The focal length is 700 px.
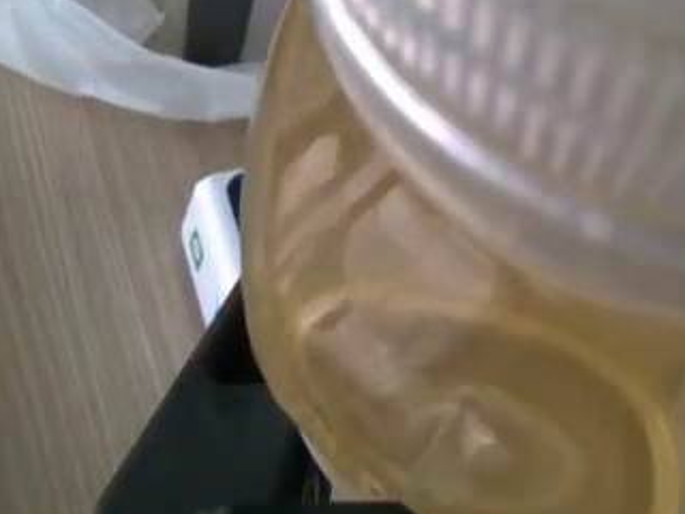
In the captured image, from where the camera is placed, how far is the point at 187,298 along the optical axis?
0.367 m

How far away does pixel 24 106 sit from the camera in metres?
0.402

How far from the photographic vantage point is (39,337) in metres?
0.339

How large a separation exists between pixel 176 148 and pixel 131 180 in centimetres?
3.4

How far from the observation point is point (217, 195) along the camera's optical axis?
1.098ft

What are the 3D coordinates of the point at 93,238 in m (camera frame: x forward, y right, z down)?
(0.372, -0.120, -0.010)

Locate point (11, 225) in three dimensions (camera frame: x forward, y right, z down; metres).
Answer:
(0.365, -0.154, -0.016)

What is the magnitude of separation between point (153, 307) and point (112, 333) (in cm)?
2.2

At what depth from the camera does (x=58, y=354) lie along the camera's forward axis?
33.7 centimetres

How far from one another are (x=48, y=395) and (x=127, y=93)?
154mm

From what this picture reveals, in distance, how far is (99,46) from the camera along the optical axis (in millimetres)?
359

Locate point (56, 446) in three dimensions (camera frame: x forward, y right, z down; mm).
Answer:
(317, -114, 77)

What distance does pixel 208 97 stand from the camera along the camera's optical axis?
0.371 m

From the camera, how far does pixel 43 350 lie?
337mm

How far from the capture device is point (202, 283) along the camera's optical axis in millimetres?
344

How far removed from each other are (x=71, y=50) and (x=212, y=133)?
0.288 ft

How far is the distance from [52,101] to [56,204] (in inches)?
2.64
